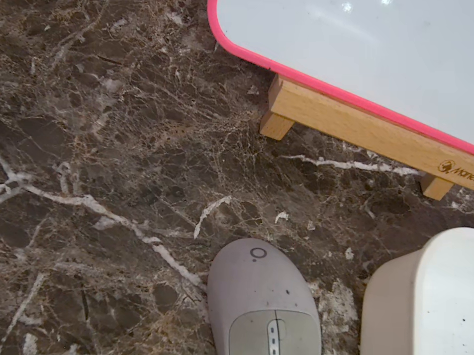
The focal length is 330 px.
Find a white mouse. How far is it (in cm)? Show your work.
Position in the image: (266, 326)
Endpoints: (215, 341), (318, 319)
Apparent size = √((318 − 215)² + (341 − 319)²) = 105 px
Physical size ≈ 6.3 cm
Distance from the camera = focal length × physical size ÷ apparent size = 330 × 6.3 ÷ 105 = 19.8 cm
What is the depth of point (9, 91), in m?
0.22
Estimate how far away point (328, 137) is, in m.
0.28
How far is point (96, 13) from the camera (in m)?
0.25
